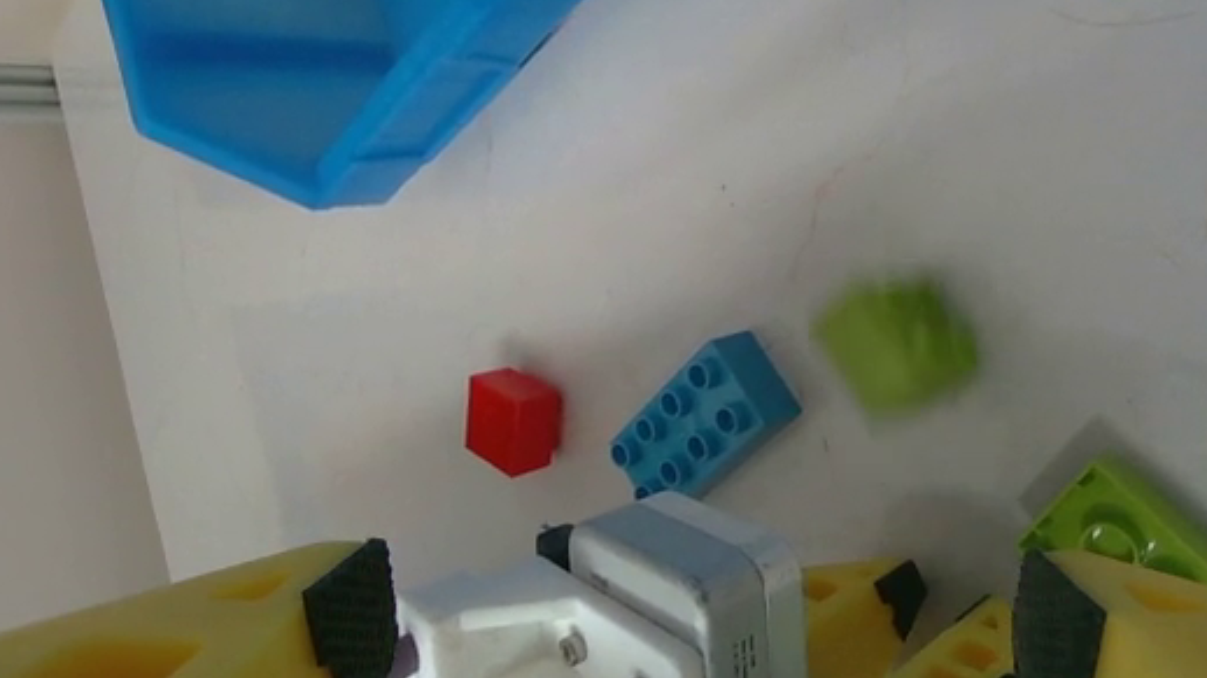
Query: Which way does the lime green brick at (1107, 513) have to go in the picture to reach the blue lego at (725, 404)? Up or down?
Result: up
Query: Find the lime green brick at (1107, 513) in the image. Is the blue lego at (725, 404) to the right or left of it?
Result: left
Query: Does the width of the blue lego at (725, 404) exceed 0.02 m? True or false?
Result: True.
